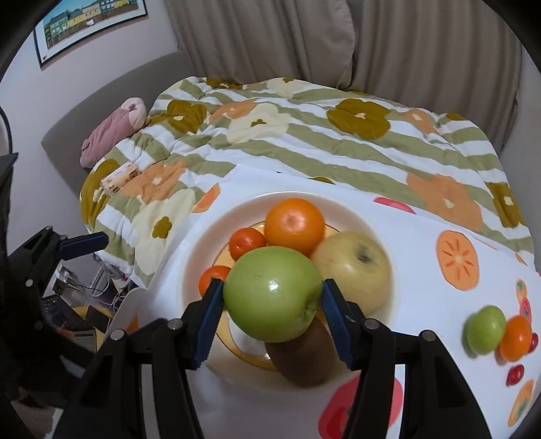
If the arm drove the camera straight at either of the small orange fruit seen at x=293, y=224 or the brown kiwi at the same speed, which would leave more time to stop before impact?
The small orange fruit.
If a level laser beam moves downward across the image from its top, which of the small orange fruit seen at x=293, y=224 or the brown kiwi does it cross first?
The small orange fruit.
A scan reads the image's pixels row by row starting from the bottom. Which does it reach first, the brown kiwi or the small orange fruit seen at x=293, y=224?
The brown kiwi.
